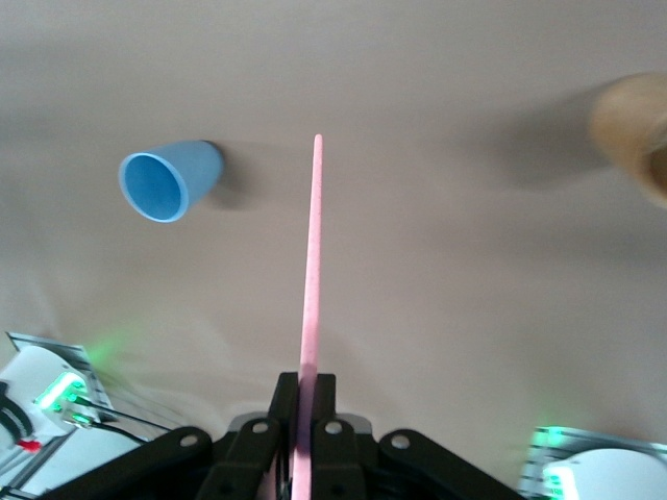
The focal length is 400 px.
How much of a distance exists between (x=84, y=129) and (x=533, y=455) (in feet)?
2.691

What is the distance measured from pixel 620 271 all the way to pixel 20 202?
0.857 m

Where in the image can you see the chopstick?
(312, 271)

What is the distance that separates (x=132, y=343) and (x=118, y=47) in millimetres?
509

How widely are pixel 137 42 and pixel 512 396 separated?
678 millimetres

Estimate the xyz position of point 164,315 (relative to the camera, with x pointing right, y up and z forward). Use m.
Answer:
(-0.293, -0.108, 0.685)

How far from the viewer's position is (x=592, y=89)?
37.8cm

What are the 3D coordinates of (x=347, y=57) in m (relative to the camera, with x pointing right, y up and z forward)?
(0.012, 0.202, 0.417)

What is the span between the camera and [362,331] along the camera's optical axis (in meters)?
0.593

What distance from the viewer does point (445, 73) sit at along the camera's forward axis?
402 millimetres

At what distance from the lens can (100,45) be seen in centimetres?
47.8

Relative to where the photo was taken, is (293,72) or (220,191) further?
(220,191)

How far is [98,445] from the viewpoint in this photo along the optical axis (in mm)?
943

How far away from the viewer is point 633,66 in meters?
0.362

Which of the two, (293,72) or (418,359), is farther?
(418,359)

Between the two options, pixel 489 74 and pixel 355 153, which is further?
pixel 355 153

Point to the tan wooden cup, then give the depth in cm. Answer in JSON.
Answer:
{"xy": [636, 146], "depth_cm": 31.0}

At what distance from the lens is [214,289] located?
2.050 ft

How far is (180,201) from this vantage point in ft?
1.588
